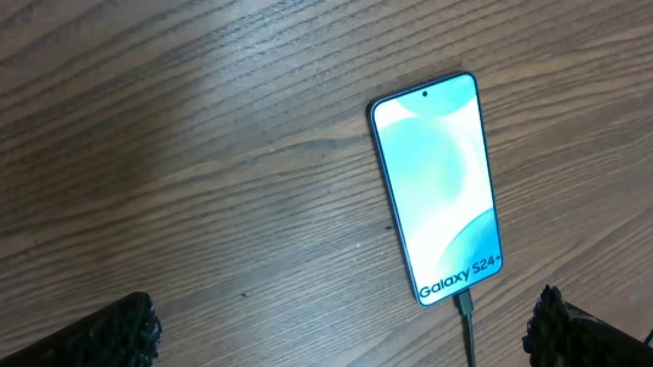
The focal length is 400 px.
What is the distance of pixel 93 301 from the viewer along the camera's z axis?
9.04 inches

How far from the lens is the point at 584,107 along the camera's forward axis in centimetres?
29.0

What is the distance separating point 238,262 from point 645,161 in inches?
13.64

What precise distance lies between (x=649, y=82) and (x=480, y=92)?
16.5 cm

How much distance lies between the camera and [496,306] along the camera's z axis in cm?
32.2

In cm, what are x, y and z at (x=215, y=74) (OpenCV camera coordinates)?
(-5.9, -5.8, 21.3)

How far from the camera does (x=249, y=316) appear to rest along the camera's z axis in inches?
10.23

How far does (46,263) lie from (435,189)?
227mm

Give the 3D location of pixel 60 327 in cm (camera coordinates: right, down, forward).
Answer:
(-14.7, 8.0, 22.9)

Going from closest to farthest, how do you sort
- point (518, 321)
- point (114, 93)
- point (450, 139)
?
point (114, 93)
point (450, 139)
point (518, 321)

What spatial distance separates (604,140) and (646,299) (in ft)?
0.643

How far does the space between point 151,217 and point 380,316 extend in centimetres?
17.0

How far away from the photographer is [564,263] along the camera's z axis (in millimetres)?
331

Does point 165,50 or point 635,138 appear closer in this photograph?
point 165,50

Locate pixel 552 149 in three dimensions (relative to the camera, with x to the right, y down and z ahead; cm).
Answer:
(17.3, -2.6, 29.2)

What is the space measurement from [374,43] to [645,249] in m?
0.337

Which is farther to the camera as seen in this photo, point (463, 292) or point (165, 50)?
point (463, 292)

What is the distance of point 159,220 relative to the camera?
22.7cm

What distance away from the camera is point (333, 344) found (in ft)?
0.937

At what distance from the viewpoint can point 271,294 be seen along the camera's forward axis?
0.260 metres

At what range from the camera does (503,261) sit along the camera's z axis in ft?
0.972

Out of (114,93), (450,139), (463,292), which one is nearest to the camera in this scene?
(114,93)
